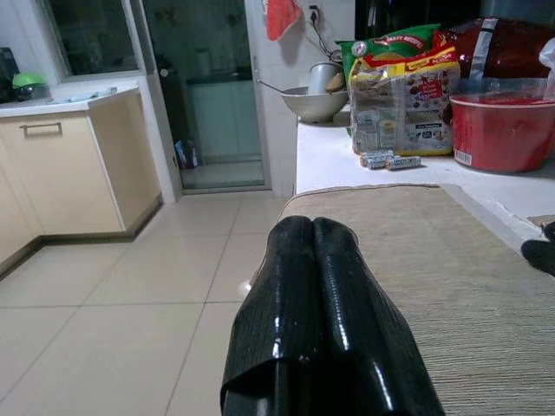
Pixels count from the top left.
the depth at the metal bowl in inches? Just the number.
Answer: 28.4
